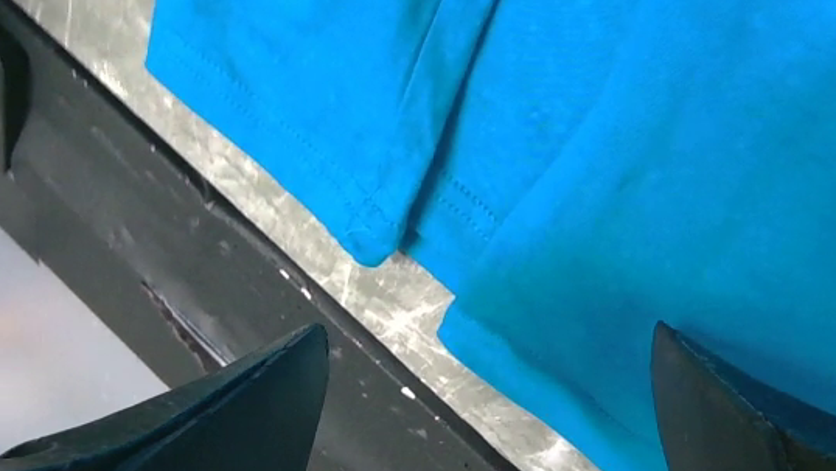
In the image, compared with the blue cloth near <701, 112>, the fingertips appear lower.
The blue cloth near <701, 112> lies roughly 0.072 meters from the fingertips.
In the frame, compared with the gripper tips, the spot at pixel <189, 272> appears higher.
